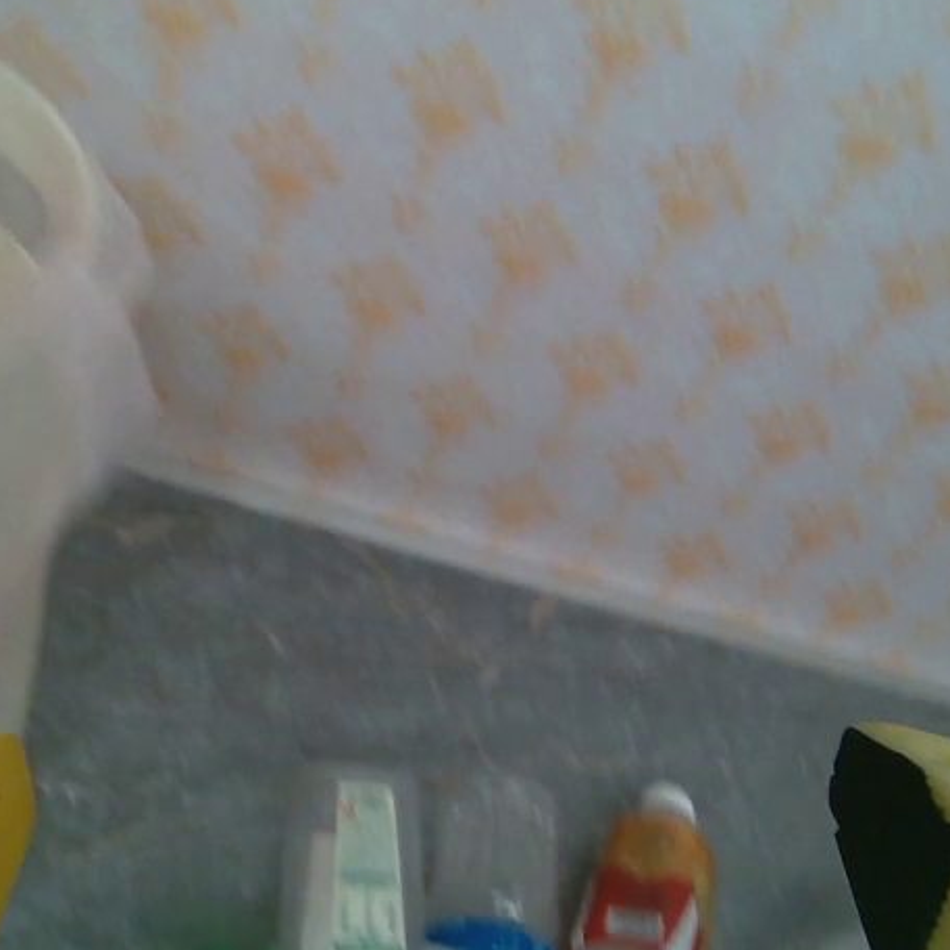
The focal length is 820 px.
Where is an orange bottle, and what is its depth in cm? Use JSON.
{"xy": [644, 915], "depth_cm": 37.3}
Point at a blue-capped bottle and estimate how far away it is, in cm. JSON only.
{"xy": [492, 909], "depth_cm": 35.7}
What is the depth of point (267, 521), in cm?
55.4
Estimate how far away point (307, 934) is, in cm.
33.2
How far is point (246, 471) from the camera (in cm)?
58.6
